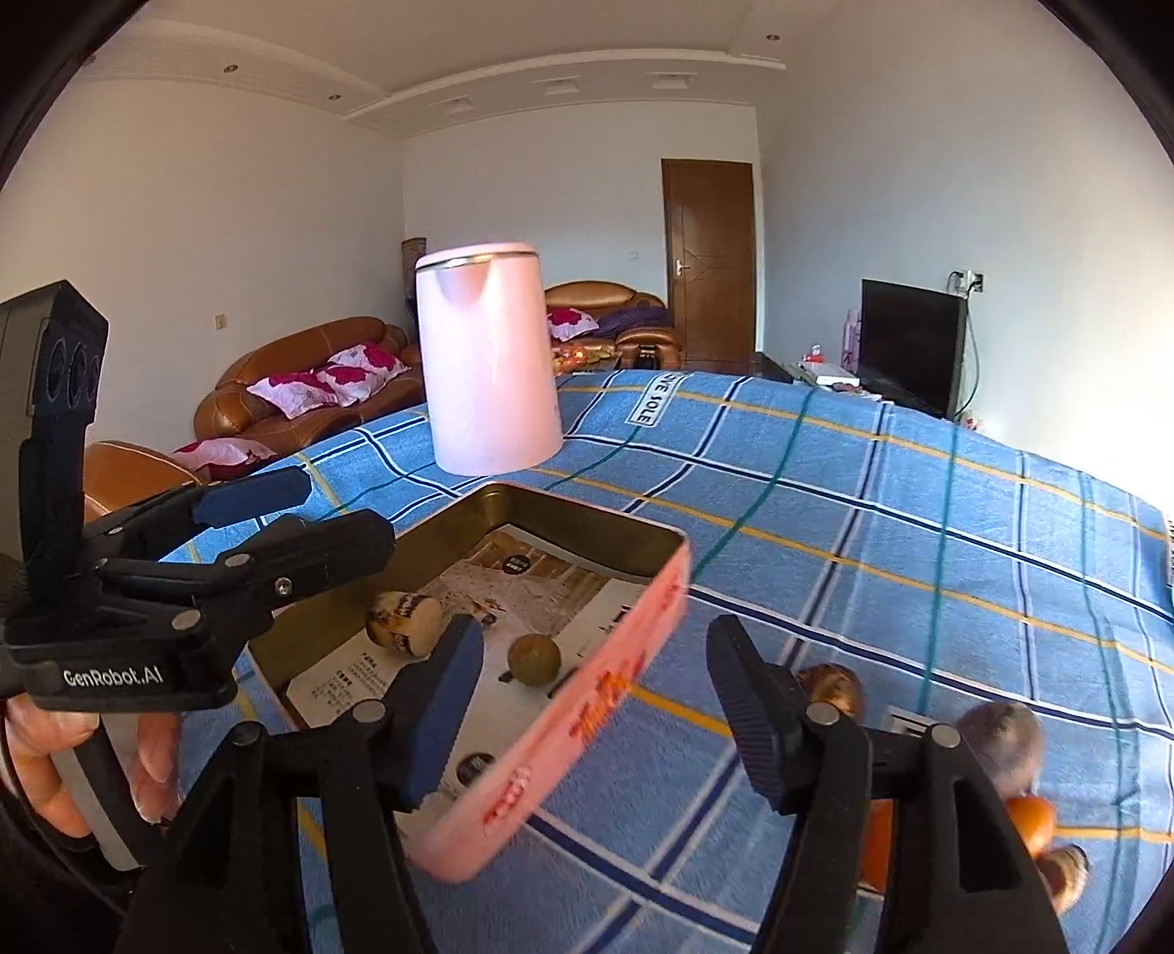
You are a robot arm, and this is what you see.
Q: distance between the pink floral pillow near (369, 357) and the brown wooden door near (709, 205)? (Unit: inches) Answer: 129.6 inches
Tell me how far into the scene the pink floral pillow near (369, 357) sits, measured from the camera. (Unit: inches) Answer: 101.7 inches
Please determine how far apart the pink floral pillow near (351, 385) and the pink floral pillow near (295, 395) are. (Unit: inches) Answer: 15.8 inches
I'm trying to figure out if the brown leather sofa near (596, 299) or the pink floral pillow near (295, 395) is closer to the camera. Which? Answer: The pink floral pillow
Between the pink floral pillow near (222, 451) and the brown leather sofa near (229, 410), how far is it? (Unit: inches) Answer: 39.3 inches
